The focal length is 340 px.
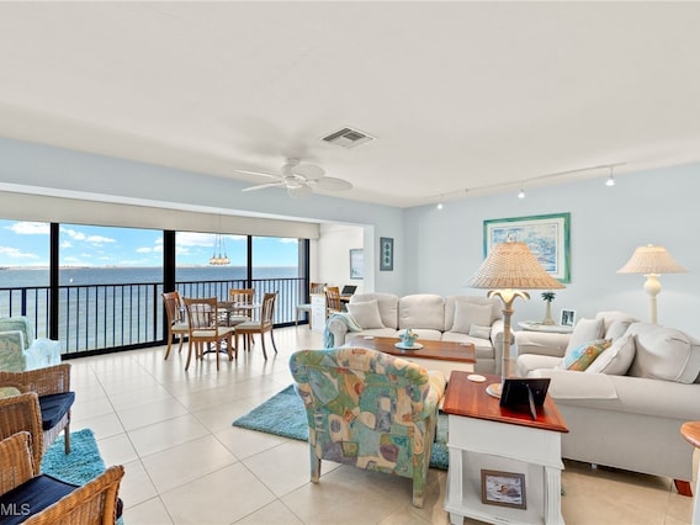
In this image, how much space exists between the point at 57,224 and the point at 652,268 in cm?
706

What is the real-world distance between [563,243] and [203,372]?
4973mm

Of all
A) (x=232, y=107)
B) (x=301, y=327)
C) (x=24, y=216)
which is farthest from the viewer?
(x=301, y=327)

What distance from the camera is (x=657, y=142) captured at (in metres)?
3.07

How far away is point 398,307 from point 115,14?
4.41m

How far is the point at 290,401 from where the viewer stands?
3.29 metres

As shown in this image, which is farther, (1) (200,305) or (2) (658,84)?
(1) (200,305)

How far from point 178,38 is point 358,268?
5.61m

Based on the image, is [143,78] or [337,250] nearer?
[143,78]

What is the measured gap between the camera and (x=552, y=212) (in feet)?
15.6

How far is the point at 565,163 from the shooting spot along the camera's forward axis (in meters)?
3.64

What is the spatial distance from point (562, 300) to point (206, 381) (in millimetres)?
4663

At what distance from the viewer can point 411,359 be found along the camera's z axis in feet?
10.8

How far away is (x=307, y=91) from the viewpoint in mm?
2100

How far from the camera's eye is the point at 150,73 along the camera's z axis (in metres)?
1.87

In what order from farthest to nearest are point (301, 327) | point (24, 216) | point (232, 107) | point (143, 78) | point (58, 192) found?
point (301, 327), point (24, 216), point (58, 192), point (232, 107), point (143, 78)

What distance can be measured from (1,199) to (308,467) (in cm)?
484

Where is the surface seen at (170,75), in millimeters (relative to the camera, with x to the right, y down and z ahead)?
(-1019, -1058, 1906)

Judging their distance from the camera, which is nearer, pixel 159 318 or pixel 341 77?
pixel 341 77

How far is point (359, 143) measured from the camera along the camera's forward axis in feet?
9.76

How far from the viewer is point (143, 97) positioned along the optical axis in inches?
84.9

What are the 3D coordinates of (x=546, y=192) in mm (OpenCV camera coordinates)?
(2708, -963, 4807)

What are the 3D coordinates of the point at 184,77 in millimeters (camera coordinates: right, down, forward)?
(-949, -1059, 1923)
